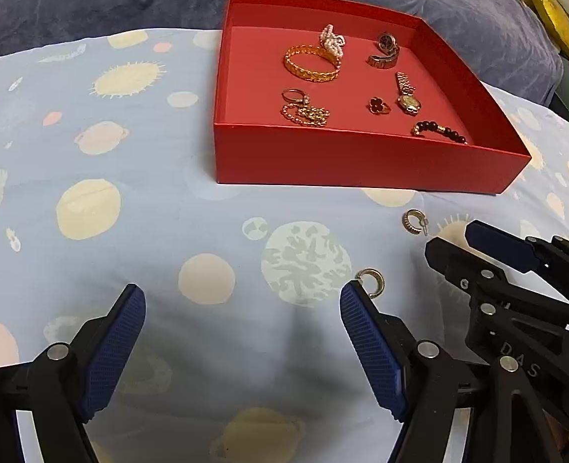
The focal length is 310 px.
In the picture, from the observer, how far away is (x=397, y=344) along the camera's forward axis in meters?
0.083

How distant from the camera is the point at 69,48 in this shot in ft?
0.801

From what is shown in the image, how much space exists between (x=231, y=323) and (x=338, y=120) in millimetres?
176

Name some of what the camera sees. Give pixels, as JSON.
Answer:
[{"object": "bead bracelet", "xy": [440, 130]}]

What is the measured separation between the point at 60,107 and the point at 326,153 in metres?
0.226

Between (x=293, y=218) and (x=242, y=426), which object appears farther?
(x=293, y=218)

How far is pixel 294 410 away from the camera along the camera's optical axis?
0.133 meters

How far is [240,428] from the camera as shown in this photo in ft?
0.407

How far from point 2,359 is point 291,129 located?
0.684ft

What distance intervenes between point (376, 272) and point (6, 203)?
251mm

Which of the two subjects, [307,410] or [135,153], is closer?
[307,410]

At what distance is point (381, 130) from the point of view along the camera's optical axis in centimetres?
23.9

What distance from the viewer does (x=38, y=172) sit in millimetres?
167

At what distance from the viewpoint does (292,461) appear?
11.9 cm

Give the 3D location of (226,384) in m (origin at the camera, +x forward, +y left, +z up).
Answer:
(0.134, 0.025, -0.073)

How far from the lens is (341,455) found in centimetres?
12.3

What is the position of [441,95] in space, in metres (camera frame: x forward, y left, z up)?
(0.286, -0.178, 0.143)
